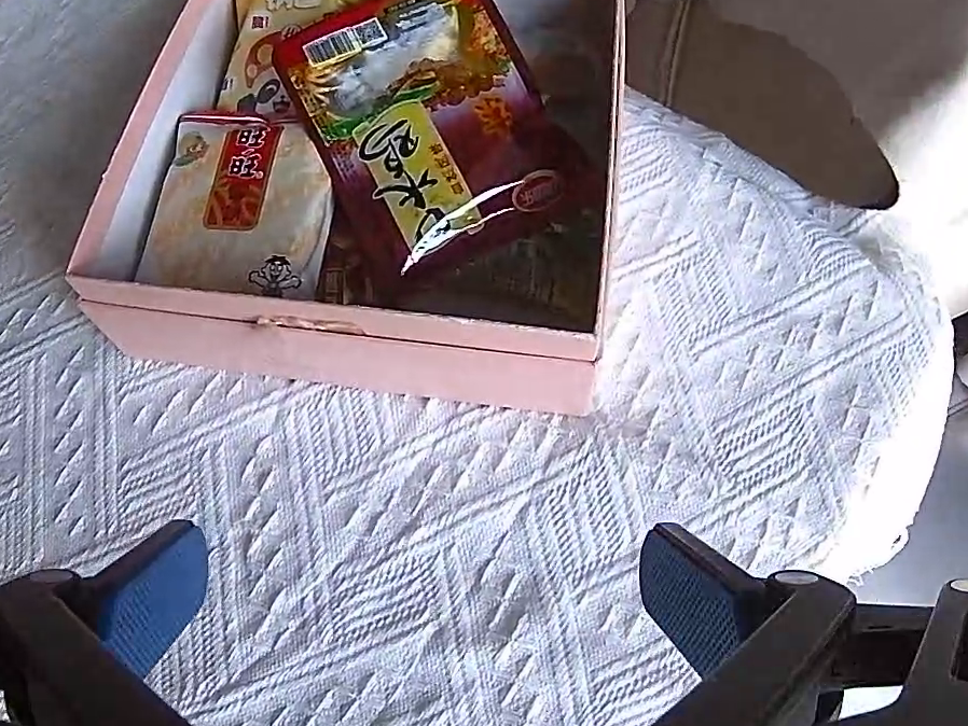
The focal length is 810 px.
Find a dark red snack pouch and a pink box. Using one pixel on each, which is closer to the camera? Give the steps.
Dark red snack pouch: at (412, 89), depth: about 31.5 cm
Pink box: at (562, 1), depth: about 35.3 cm
Comparison: 31.5 < 35.3
Closer to the camera: dark red snack pouch
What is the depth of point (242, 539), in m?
0.302
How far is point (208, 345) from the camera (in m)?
0.308
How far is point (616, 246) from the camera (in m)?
0.338
